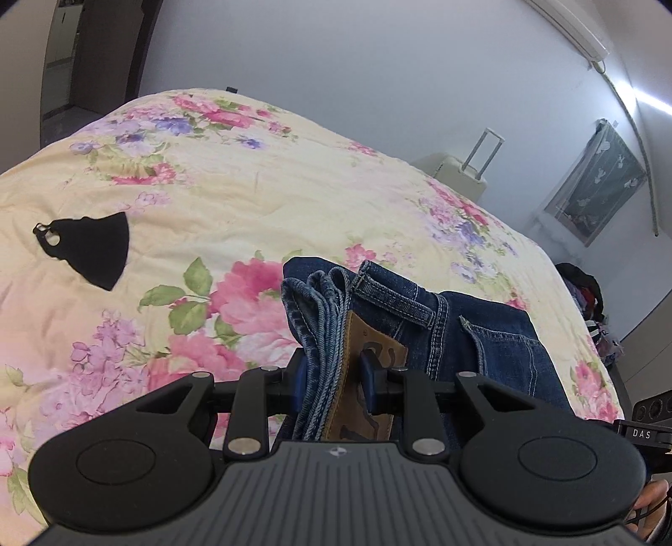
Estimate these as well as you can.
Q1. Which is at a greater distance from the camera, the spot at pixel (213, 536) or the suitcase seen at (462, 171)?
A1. My answer is the suitcase seen at (462, 171).

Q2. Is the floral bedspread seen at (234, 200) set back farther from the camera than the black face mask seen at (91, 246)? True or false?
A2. true

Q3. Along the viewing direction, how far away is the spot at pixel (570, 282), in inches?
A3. Its depth is about 89.9 in.

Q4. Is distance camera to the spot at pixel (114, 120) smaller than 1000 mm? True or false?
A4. true

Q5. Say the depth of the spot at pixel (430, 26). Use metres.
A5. That's 1.414 m.

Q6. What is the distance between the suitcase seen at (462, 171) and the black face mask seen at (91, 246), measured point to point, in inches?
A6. I get 80.5 in.

